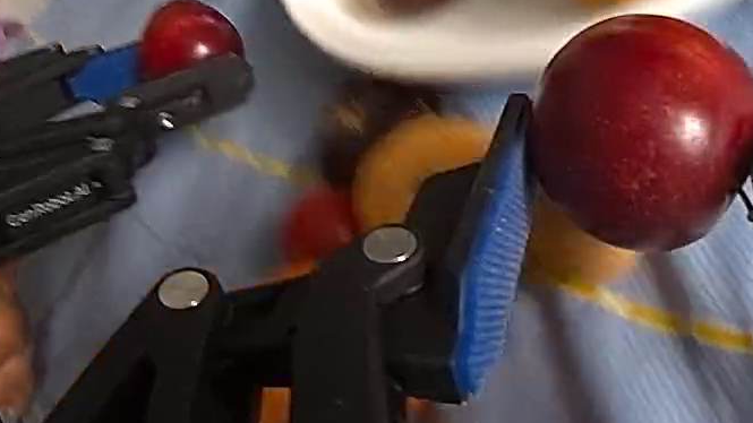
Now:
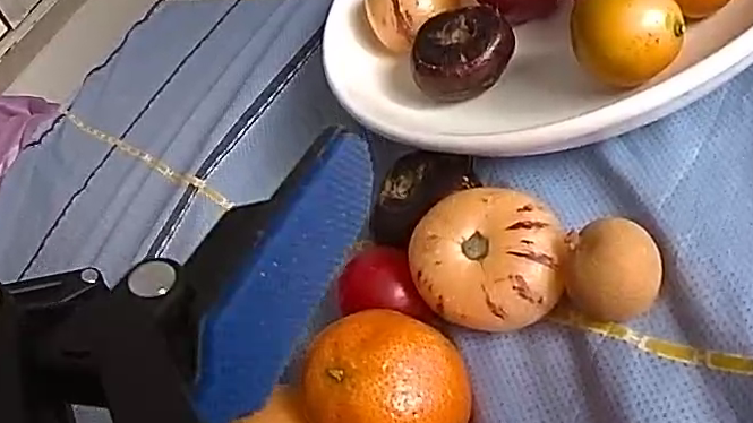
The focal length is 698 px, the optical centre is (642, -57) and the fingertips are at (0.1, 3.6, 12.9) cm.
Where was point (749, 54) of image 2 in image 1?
out of view
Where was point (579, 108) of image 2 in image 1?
[553, 26]
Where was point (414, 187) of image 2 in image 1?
[370, 117]
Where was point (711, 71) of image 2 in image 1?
out of view
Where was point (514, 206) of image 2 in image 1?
[476, 140]
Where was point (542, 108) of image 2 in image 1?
[513, 26]
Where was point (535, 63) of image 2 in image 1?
out of view
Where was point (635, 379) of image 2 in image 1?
[614, 351]
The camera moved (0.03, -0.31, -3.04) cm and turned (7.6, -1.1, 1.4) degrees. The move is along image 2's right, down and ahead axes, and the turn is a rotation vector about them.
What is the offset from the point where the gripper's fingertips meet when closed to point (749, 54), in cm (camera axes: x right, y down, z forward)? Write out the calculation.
Match in image 1: out of view, so can't triangulate
Depth ≈ 20.0 cm
Right of the camera = (x − centre x) × depth ÷ focal length = (749 − 642) × 20.0 ÷ 698 = 3.1 cm
Down from the camera = (y − centre y) × depth ÷ focal length = (54 − (-57)) × 20.0 ÷ 698 = 3.2 cm
Offset = (right, down, depth) − fingertips = (3.1, 3.2, 20.0) − (0.1, 3.6, 12.9) = (3.0, -0.4, 7.1) cm
Between the fingers? no
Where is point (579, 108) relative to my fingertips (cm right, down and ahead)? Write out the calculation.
Match in image 1: (553, 26)
Lens distortion: too large to triangulate
Depth ≈ 24.0 cm
Right of the camera = (x − centre x) × depth ÷ focal length = (579 − 642) × 24.0 ÷ 698 = -2.2 cm
Down from the camera = (y − centre y) × depth ÷ focal length = (108 − (-57)) × 24.0 ÷ 698 = 5.7 cm
Offset = (right, down, depth) − fingertips = (-2.2, 5.7, 24.0) − (0.1, 3.6, 12.9) = (-2.3, 2.1, 11.1) cm
Between the fingers? no
